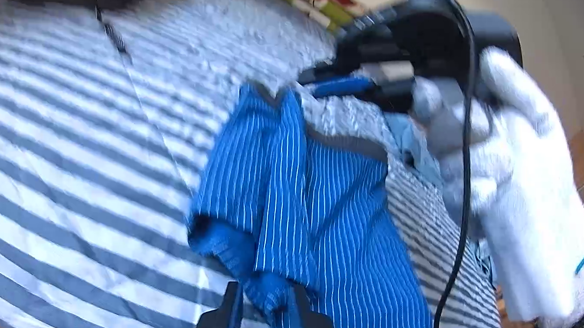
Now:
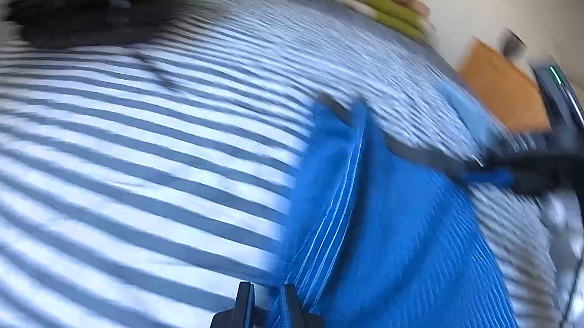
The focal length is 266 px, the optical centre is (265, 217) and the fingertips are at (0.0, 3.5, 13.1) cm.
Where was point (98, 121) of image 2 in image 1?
[57, 69]
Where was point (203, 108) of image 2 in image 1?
[147, 74]
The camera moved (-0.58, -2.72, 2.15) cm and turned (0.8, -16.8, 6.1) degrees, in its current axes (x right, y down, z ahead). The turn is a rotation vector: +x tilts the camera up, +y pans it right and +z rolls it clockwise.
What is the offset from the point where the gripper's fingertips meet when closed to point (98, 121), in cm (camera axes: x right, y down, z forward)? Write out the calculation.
Match in image 1: (57, 69)
Lens distortion: too large to triangulate
Depth by eye: about 15.3 cm
Right of the camera: about -11.9 cm
Down from the camera: about -6.9 cm
From the fingertips = (right, down, depth) - fingertips = (-11.9, -6.9, 15.3) - (0.0, 3.5, 13.1) = (-11.9, -10.4, 2.2) cm
Would the fingertips close on that exact spot? no
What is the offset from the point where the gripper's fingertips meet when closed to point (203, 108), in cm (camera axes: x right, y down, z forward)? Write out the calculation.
Match in image 1: (147, 74)
Lens distortion: too large to triangulate
Depth by eye: about 18.7 cm
Right of the camera: about -4.7 cm
Down from the camera: about -8.3 cm
From the fingertips = (right, down, depth) - fingertips = (-4.7, -8.3, 18.7) - (0.0, 3.5, 13.1) = (-4.7, -11.8, 5.6) cm
Would the fingertips close on that exact spot? no
